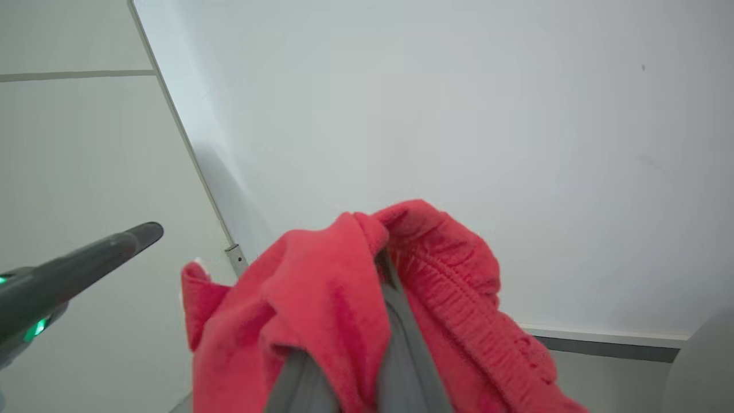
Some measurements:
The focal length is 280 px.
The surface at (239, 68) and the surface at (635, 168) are 92.1 centimetres apart.
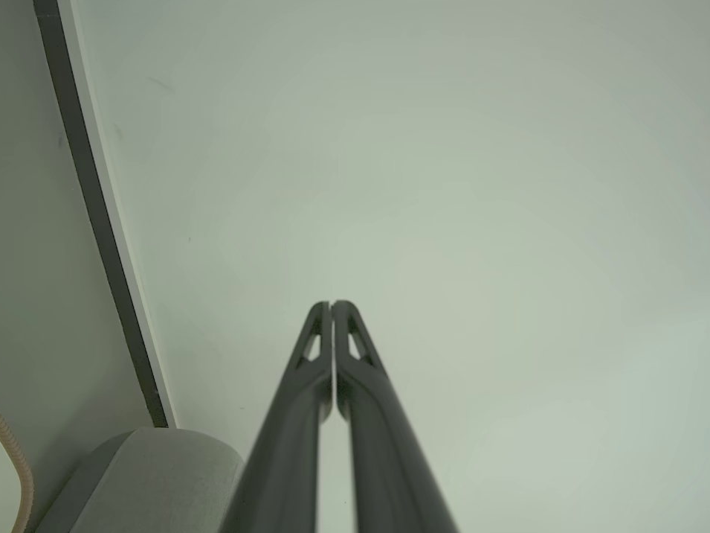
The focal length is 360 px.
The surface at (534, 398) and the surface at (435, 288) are 42.2 centimetres apart.
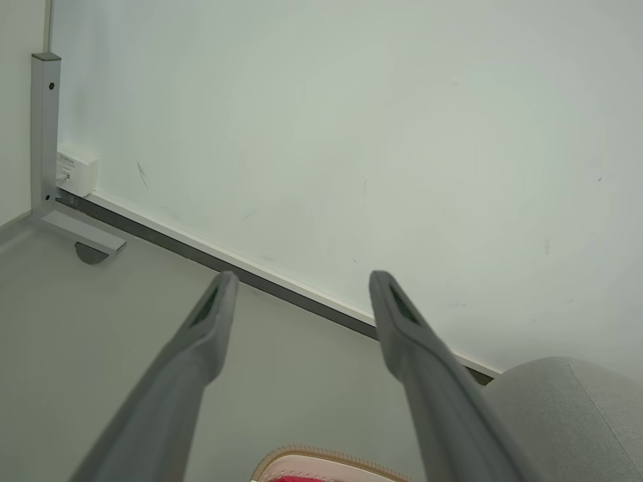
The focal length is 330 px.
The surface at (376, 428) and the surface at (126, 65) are 89.2 centimetres apart.
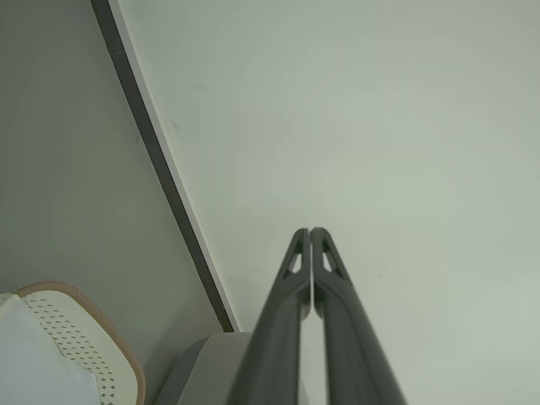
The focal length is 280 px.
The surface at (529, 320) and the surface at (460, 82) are 81.6 centimetres apart.
